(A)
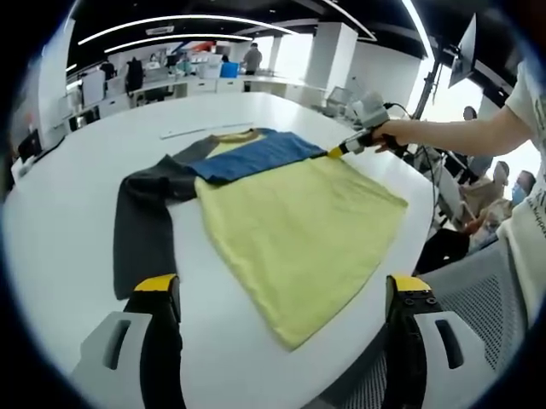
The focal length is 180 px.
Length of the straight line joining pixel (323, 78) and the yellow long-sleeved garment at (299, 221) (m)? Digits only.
4.53
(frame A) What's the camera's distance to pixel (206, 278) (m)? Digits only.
0.17
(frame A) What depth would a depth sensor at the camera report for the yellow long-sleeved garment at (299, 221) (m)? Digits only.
0.25
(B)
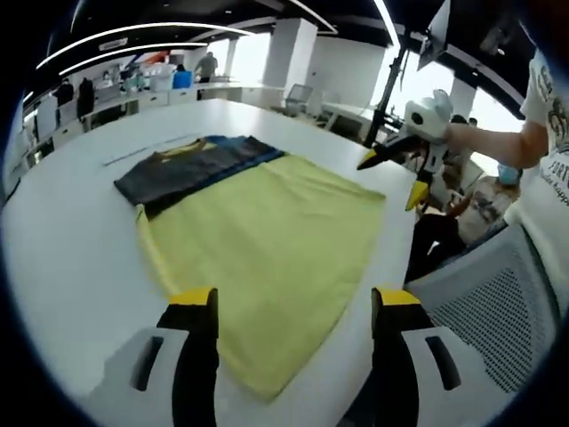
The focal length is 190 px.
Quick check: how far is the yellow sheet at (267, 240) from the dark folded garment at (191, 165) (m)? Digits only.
0.22
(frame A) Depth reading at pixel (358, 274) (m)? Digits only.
0.20
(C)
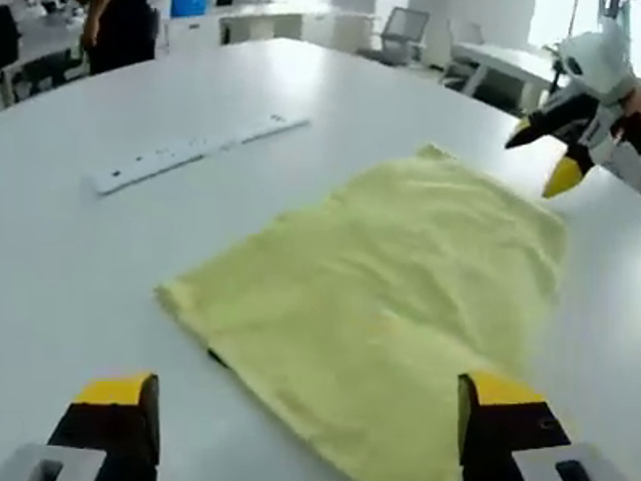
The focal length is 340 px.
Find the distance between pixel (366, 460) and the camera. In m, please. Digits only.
0.15
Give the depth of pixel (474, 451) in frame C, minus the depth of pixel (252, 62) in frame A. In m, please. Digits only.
-3.54
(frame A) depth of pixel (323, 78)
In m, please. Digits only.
3.53
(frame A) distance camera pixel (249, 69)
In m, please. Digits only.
3.68
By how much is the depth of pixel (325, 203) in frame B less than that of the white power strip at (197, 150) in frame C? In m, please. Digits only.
0.07
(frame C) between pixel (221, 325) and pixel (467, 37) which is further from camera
pixel (467, 37)
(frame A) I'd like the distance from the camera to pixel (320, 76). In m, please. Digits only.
3.56
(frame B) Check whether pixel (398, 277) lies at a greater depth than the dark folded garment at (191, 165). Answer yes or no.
No.
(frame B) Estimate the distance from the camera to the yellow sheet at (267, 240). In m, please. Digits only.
0.22
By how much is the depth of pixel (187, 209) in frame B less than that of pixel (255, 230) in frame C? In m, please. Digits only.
0.05
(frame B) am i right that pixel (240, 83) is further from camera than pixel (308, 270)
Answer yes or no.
Yes.
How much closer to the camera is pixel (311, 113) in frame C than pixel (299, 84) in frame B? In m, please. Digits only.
2.55
